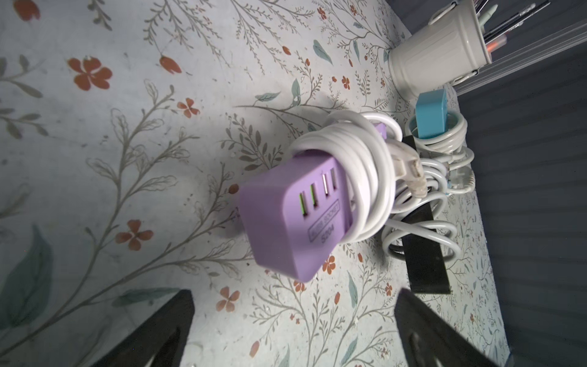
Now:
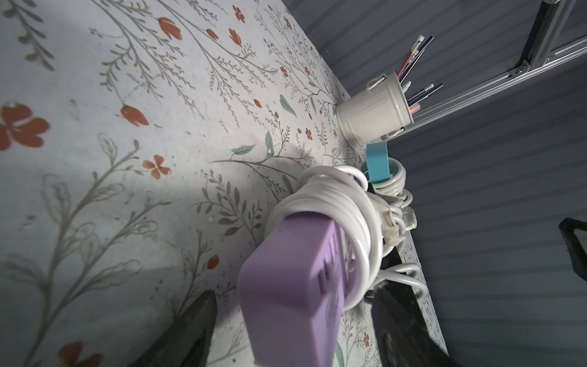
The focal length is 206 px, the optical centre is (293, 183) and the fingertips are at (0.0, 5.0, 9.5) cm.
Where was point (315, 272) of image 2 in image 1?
[295, 191]
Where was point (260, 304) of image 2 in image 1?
[253, 213]
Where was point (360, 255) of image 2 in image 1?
[358, 194]
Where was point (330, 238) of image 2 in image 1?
[327, 172]
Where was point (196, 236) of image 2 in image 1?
[220, 167]
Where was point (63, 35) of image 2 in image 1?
[116, 0]
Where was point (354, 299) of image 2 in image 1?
[352, 234]
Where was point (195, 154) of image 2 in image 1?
[220, 99]
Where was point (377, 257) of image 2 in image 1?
[382, 200]
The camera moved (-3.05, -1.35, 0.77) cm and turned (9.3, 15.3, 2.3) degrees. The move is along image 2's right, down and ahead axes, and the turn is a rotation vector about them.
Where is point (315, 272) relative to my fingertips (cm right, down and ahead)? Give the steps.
Match in image 1: (295, 191)
Lens distortion: small
Without the rotation = (295, 191) rotated by (-9.3, -15.3, -2.3) degrees = (239, 227)
Shift in x = 239 − 315 = -76 px
Pixels from centre = 239 − 293 = -54 px
Depth = (focal length × move right − pixels from centre × move ahead) ÷ shift = (206 × (-3.05) − (-54) × 0.77) ÷ (-76) = (-628.3 − (-41.58)) ÷ (-76) = -586.72 ÷ (-76) = 7.7 cm
Right of the camera ≈ 0.8 cm
Down from the camera ≈ 3.1 cm
From the fingertips = (right, down, depth) − fingertips = (0.8, 3.1, 7.7) − (0.0, 5.0, 9.5) = (0.8, -1.9, -1.8) cm
Would the fingertips close on that exact spot? no
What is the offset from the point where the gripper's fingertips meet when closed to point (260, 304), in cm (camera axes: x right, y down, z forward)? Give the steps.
Match in image 1: (253, 213)
Lens distortion: small
Without the rotation = (253, 213) rotated by (-9.3, -15.3, -2.3) degrees = (190, 256)
Shift in x = 190 − 260 = -70 px
Pixels from centre = 190 − 293 = -103 px
Depth = (focal length × move right − pixels from centre × move ahead) ÷ shift = (206 × (-3.05) − (-103) × 0.77) ÷ (-70) = (-628.3 − (-79.31)) ÷ (-70) = -548.99 ÷ (-70) = 7.8 cm
Right of the camera ≈ -1.3 cm
Down from the camera ≈ 4.3 cm
From the fingertips = (right, down, depth) − fingertips = (-1.3, 4.3, 7.8) − (0.0, 5.0, 9.5) = (-1.3, -0.7, -1.7) cm
Would the fingertips close on that exact spot? maybe
